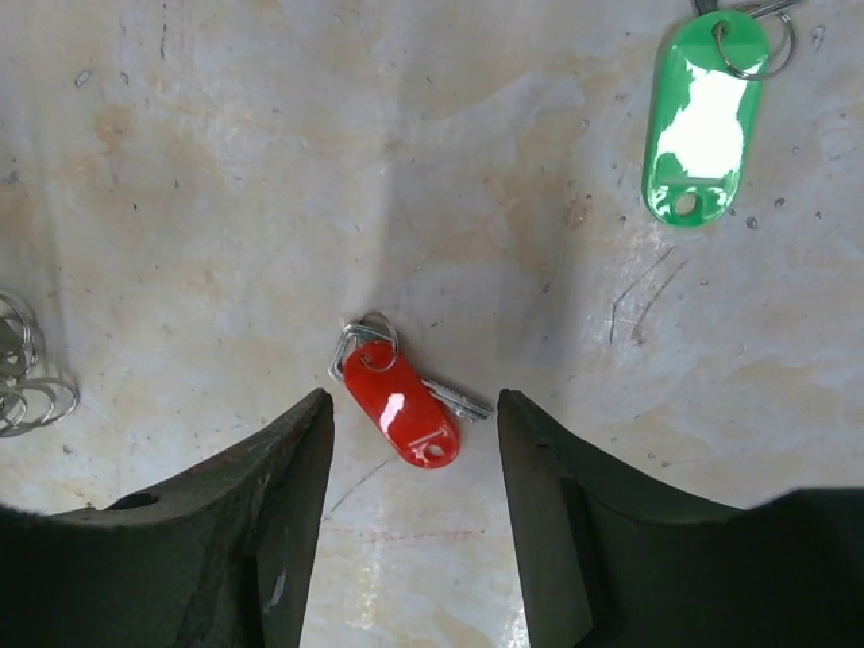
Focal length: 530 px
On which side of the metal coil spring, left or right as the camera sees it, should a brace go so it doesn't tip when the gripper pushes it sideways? Left
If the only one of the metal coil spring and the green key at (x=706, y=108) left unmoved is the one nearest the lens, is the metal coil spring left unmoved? No
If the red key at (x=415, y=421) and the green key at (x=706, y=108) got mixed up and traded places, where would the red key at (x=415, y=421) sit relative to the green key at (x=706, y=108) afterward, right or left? Right
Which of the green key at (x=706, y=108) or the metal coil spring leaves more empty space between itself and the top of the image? The metal coil spring
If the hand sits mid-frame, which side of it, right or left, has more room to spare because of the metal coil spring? Right
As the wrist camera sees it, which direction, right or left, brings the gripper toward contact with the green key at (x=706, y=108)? Right
